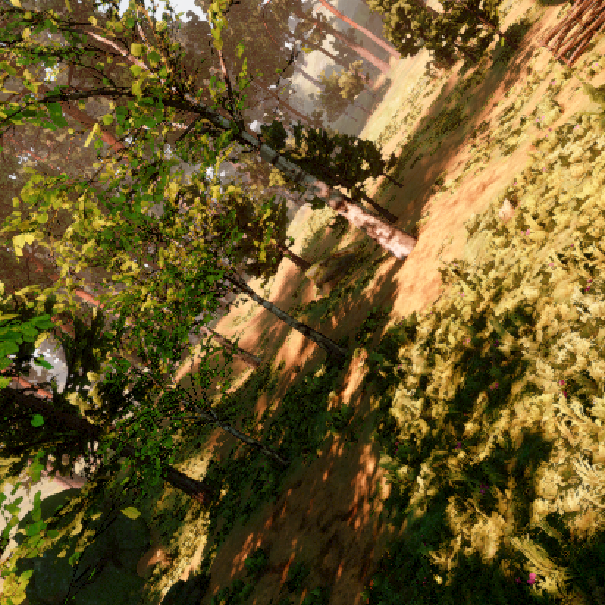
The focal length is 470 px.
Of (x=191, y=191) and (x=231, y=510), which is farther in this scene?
(x=191, y=191)

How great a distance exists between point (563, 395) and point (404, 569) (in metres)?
3.21

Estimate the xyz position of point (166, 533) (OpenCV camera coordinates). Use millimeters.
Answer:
(-5145, 8823, 18393)

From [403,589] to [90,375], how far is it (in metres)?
10.4

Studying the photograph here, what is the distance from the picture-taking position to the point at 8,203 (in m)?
42.2

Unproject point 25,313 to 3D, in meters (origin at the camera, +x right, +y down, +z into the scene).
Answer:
(-9.22, 0.35, 16.11)

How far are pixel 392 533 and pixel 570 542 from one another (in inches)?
133

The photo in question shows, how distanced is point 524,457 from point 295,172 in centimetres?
1003

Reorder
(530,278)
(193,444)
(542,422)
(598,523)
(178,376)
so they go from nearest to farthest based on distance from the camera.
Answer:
(598,523)
(542,422)
(530,278)
(193,444)
(178,376)

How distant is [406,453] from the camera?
784 cm

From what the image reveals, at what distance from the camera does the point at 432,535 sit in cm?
581

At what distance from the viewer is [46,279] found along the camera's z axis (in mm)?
37413

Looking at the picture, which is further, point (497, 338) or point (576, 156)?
point (576, 156)

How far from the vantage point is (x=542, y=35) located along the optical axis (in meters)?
15.1

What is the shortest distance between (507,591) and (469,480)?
119cm

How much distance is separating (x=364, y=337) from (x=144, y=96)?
8.19 meters

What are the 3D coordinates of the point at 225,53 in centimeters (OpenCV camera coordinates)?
(-917, -3004, 5637)

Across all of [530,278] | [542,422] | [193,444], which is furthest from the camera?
[193,444]

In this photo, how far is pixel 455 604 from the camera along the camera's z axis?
16.1ft

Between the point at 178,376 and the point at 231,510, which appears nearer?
the point at 231,510

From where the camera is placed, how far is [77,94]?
1045 centimetres

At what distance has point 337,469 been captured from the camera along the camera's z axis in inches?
400

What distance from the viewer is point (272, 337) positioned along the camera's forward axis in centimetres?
2769
